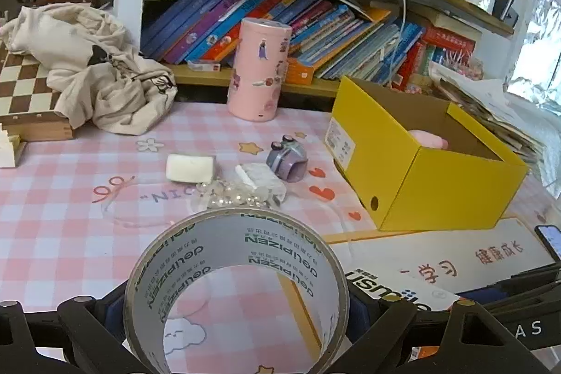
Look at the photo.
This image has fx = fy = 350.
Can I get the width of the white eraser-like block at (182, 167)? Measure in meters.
My estimate is 0.030 m.
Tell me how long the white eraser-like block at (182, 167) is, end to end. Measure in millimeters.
I'd put the white eraser-like block at (182, 167) at 53 mm.
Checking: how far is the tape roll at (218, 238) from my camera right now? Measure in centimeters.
I'd say 14.9 cm.
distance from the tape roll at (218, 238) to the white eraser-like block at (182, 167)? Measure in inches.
I get 9.4 in.
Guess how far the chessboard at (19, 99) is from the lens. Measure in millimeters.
Depth: 393 mm.
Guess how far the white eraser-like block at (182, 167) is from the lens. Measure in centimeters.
Roughly 37.6 cm from the viewpoint.
